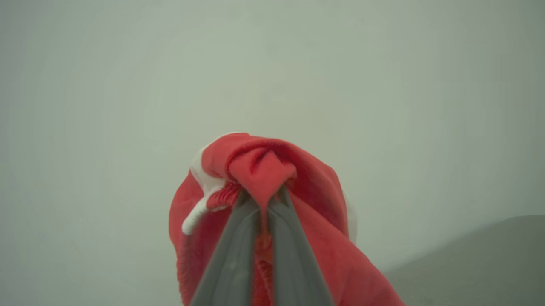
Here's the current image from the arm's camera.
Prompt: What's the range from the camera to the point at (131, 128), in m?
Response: approximately 0.352 meters

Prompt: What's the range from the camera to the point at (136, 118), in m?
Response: approximately 0.352 meters

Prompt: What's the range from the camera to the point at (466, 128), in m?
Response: approximately 0.521 meters

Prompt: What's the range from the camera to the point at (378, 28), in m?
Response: approximately 0.427 meters

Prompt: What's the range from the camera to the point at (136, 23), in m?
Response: approximately 0.327 meters

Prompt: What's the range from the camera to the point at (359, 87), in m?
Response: approximately 0.438 meters

